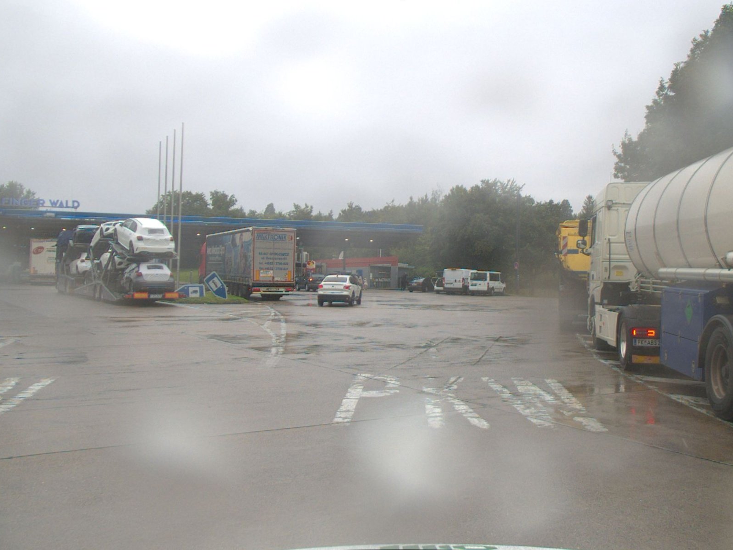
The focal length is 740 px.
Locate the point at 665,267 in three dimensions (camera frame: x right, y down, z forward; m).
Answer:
(4.62, -0.11, 11.21)

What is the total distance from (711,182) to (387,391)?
16.2 ft

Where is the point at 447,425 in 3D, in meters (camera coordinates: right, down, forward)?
(0.83, 1.46, 7.50)

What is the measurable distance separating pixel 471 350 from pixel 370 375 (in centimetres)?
446

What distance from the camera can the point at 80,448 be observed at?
6410 millimetres

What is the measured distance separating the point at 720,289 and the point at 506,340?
8662mm

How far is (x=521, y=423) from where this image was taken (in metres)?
7.59

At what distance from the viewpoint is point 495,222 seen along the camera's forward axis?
71.7m

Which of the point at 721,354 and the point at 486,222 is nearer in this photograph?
the point at 721,354

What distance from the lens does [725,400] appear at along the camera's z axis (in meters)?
8.03

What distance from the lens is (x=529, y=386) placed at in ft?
33.3

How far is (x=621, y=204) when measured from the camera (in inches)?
605

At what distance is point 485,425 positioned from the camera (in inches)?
294

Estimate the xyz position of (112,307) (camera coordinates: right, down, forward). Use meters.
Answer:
(-10.53, 1.29, 31.26)

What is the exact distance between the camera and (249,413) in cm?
788

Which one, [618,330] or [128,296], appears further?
[128,296]

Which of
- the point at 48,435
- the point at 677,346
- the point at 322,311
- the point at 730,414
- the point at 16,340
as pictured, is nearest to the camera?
the point at 48,435

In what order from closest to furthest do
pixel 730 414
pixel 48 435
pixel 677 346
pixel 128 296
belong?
pixel 48 435, pixel 730 414, pixel 677 346, pixel 128 296

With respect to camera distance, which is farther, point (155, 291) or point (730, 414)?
point (155, 291)

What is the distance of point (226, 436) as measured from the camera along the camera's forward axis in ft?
22.5

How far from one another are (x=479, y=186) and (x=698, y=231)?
66.6m

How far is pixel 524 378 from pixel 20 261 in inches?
3123

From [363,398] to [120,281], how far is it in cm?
2469
